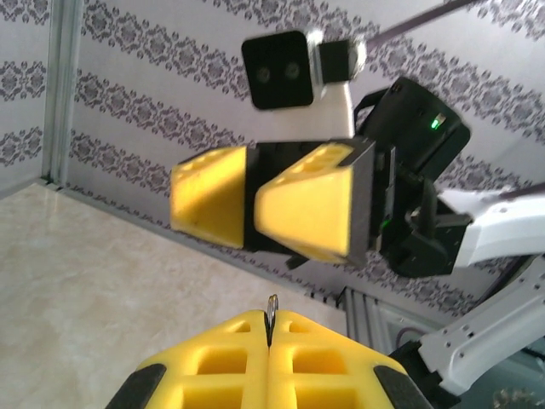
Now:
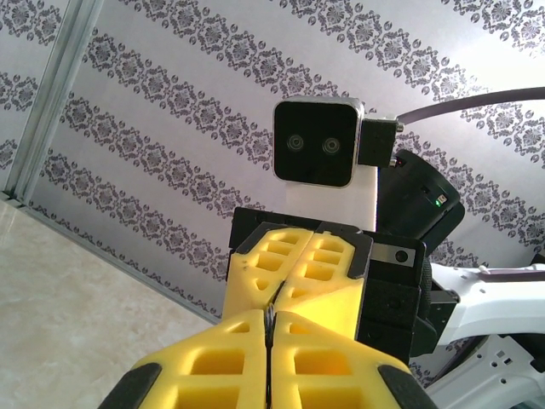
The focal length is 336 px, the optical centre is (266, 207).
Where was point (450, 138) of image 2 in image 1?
[481, 47]
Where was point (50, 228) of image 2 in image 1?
[89, 205]
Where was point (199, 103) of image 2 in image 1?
[204, 58]
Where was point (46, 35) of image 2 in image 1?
[40, 13]
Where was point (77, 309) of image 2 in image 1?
[126, 276]
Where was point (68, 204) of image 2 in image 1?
[101, 181]
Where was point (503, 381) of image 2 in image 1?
[544, 302]
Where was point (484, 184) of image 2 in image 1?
[524, 95]
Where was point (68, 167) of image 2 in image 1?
[92, 145]
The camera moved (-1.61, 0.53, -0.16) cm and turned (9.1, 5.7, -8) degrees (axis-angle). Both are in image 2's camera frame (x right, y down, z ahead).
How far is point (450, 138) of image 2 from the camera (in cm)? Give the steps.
Same point in image 1: (481, 47)
Lens distortion: small
Without the rotation = (481, 47) rotated by (-9.1, -5.7, 8) degrees = (441, 140)
Parallax in x = 441 − 450 = -9 px, too small to triangulate
Estimated depth ≈ 61.8 cm
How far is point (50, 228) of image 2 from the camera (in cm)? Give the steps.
Same point in image 1: (89, 205)
Lens distortion: small
Without the rotation = (89, 205) rotated by (-9.1, -5.7, 8) degrees = (41, 231)
Parallax in x = 41 − 50 = -9 px, too small to triangulate
Estimated depth ≈ 65.9 cm
